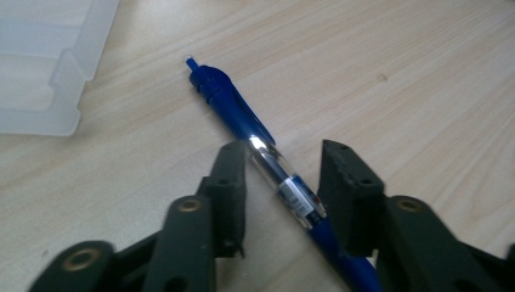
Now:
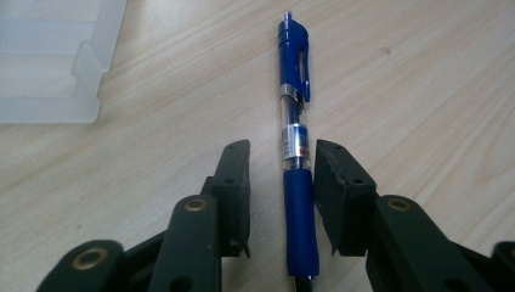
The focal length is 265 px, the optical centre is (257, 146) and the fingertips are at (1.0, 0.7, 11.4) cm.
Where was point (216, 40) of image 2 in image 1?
[211, 54]
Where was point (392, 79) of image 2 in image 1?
[388, 108]
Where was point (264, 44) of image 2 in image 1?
[260, 61]
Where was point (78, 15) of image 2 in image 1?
[63, 16]
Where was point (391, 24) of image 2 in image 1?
[389, 50]
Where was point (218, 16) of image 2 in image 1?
[214, 28]
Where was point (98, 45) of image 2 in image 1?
[83, 53]
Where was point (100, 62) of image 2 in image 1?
[83, 71]
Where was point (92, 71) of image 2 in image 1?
[74, 81]
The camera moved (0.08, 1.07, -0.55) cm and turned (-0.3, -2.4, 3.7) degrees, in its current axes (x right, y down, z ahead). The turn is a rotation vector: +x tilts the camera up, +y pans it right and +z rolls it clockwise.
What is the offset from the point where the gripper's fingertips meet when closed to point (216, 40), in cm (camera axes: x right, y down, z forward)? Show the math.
In image 1: (211, 54)
Lens distortion: small
Corrected for the turn = (211, 54) rotated by (0.3, 2.4, -3.7) degrees = (216, 56)
Disparity in y = 56 - 40 = 16 px
Pixels from centre = 56 - 146 = -90 px
Depth = (focal length · move down - pixels from centre · move ahead) / disparity = (265 · 1.07 - (-90) · (-0.55)) / 16 = (283.55 - 49.5) / 16 = 234.05 / 16 = 14.6 cm
Right of the camera = (x - centre x) · depth / focal length = (216 - 257) · 14.6 / 265 = -2.3 cm
Down from the camera = (y - centre y) · depth / focal length = (40 - 146) · 14.6 / 265 = -5.8 cm
From the fingertips = (right, down, depth) - fingertips = (-2.3, -5.8, 14.6) - (1.0, 0.7, 11.4) = (-3.3, -6.5, 3.2) cm
Between the fingers? no
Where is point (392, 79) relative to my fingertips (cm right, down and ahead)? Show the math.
In image 1: (388, 108)
Lens distortion: small
Corrected for the turn = (388, 108) rotated by (0.3, 2.4, -3.7) degrees = (399, 97)
Disparity in y = 97 - 79 = 18 px
Pixels from centre = 97 - 146 = -49 px
Depth = (focal length · move down - pixels from centre · move ahead) / disparity = (265 · 1.07 - (-49) · (-0.55)) / 18 = (283.55 - 26.95) / 18 = 256.6 / 18 = 14.3 cm
Right of the camera = (x - centre x) · depth / focal length = (392 - 257) · 14.3 / 265 = 7.3 cm
Down from the camera = (y - centre y) · depth / focal length = (79 - 146) · 14.3 / 265 = -3.6 cm
From the fingertips = (right, down, depth) - fingertips = (7.3, -3.6, 14.3) - (1.0, 0.7, 11.4) = (6.3, -4.3, 2.9) cm
Between the fingers? no
